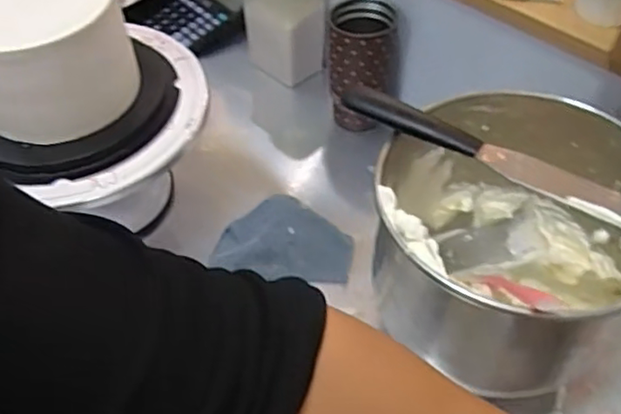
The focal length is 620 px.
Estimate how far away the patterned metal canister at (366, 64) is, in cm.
77.9
